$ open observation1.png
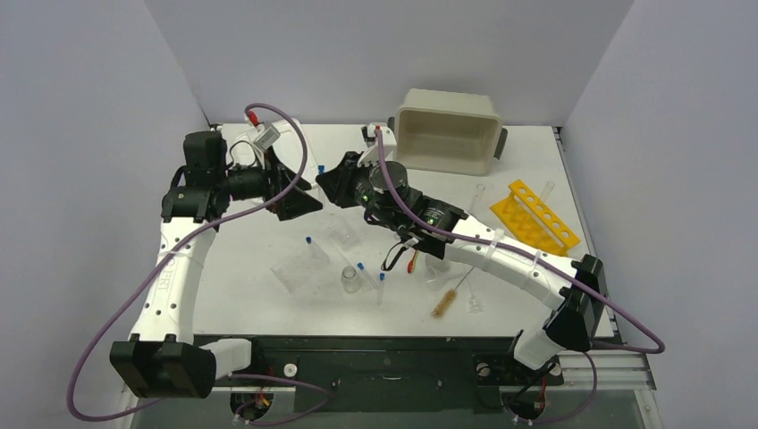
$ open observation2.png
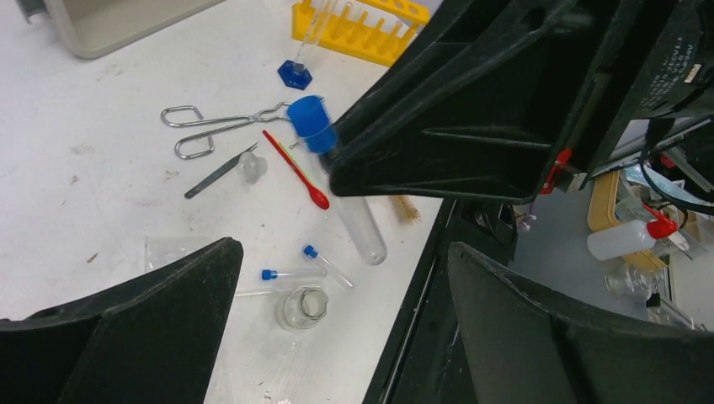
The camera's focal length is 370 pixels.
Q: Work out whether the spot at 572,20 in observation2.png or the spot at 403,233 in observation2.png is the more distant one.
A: spot at 403,233 in observation2.png
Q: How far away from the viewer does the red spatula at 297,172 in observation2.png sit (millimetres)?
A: 522
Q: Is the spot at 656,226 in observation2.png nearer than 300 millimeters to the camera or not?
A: No.
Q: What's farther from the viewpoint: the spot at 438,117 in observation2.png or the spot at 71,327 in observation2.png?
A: spot at 438,117 in observation2.png
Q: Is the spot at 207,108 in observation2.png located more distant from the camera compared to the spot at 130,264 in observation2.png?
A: Yes.
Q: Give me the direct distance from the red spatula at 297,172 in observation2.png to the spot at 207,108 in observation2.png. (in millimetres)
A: 150
